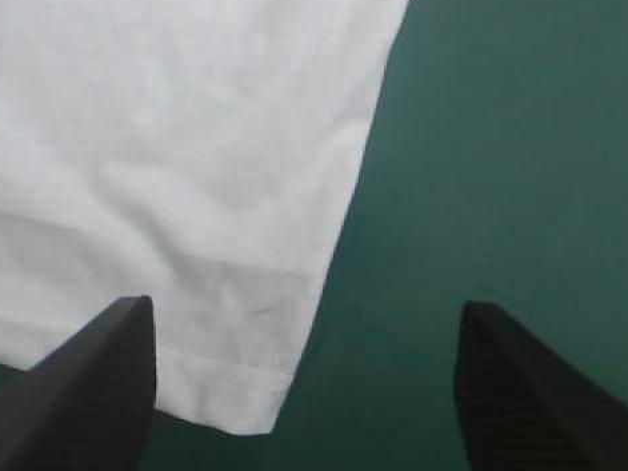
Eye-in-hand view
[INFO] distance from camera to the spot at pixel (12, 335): 230 mm.
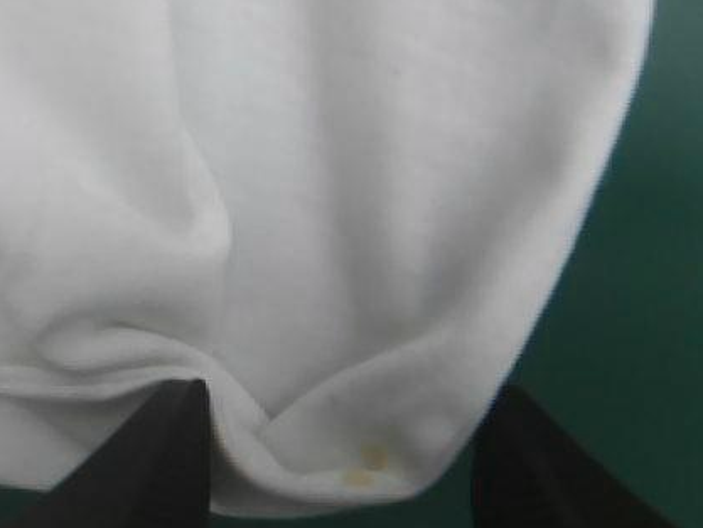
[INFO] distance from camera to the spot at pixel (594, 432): 135 mm.
